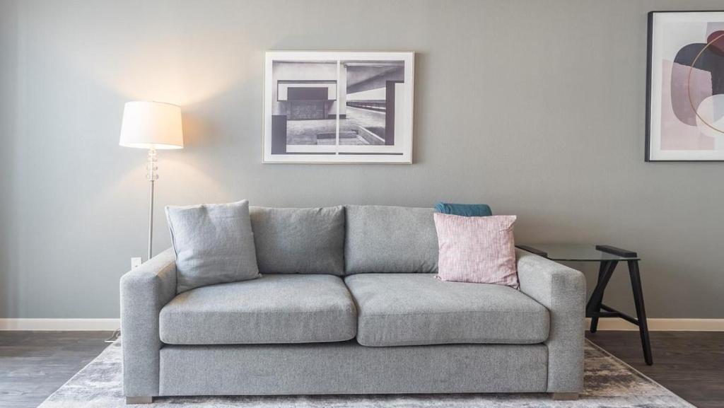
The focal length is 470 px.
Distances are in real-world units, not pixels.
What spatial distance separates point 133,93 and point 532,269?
8.89 feet

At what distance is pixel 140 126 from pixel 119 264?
1012mm

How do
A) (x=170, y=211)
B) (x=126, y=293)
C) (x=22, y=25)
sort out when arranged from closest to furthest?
(x=126, y=293), (x=170, y=211), (x=22, y=25)

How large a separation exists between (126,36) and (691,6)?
379cm

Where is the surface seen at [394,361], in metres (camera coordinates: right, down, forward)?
(0.15, 0.72, 2.16)

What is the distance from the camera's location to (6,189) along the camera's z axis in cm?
313

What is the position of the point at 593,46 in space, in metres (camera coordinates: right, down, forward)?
(1.57, -1.07, 3.22)

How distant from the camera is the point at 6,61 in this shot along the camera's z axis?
3096 mm

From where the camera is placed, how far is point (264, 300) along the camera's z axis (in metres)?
2.20

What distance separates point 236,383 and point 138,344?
46 centimetres

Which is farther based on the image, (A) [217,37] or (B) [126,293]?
(A) [217,37]

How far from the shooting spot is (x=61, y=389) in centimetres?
226

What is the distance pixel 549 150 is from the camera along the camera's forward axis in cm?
324

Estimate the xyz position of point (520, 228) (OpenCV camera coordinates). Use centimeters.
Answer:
(109, 17, 327)

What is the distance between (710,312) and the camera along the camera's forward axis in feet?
10.9

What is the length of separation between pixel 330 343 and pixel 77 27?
8.75ft

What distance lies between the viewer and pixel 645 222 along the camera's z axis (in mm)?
3281

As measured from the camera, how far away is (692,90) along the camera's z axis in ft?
10.5

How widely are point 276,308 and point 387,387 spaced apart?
62 cm

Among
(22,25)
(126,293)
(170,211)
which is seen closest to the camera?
(126,293)

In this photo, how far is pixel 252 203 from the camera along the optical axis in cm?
321

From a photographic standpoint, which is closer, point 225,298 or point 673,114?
point 225,298
